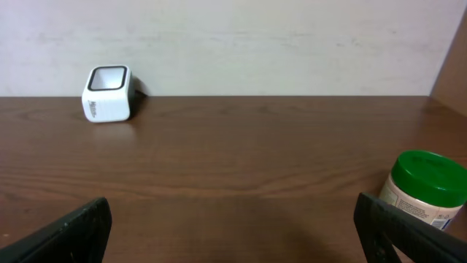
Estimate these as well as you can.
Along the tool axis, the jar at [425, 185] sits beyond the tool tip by 11 centimeters.
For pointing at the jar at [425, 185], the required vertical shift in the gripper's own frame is down.
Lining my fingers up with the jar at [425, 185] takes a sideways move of 19 centimeters to the right.
